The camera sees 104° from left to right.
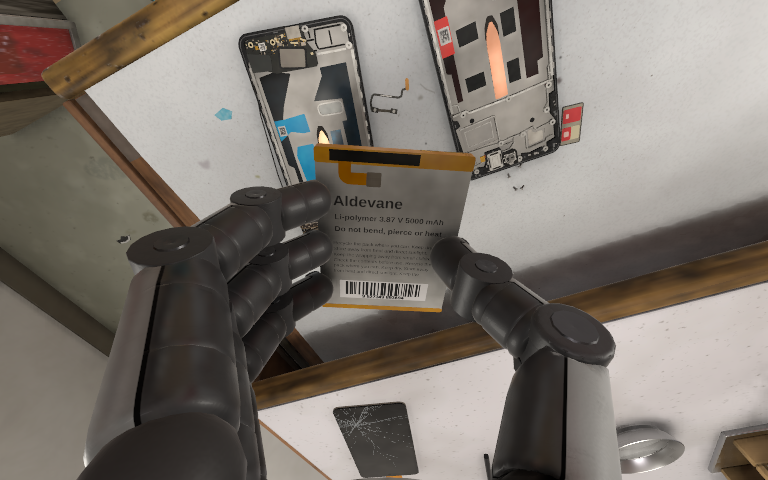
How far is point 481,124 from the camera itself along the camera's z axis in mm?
221

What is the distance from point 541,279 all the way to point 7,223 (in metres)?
1.770

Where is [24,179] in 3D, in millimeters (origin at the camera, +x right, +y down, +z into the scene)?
(-1235, -208, 1033)

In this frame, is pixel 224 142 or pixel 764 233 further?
pixel 764 233

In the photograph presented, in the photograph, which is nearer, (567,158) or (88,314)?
(567,158)

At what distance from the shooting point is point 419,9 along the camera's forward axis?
0.186 meters

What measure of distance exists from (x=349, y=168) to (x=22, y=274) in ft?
5.962

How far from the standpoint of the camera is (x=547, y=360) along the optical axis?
7.7cm

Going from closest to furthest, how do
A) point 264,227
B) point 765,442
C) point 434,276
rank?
point 264,227 < point 434,276 < point 765,442

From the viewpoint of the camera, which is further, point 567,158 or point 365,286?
point 567,158

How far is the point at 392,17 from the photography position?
18.8cm

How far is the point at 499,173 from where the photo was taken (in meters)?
0.243

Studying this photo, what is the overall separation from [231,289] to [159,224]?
1.310 m

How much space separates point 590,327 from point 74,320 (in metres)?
1.908

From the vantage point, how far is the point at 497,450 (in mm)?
66

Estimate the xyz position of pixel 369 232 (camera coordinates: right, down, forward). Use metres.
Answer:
(-0.007, -0.003, 0.137)

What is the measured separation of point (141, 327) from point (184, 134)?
0.227 metres

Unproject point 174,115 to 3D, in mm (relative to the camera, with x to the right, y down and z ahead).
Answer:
(-152, -90, 218)

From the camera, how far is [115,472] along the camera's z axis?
3.3 cm

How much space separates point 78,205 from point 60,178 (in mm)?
102

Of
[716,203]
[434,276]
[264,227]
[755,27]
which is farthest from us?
[716,203]

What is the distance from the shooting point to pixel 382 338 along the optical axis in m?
0.348

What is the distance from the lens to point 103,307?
1.355 m
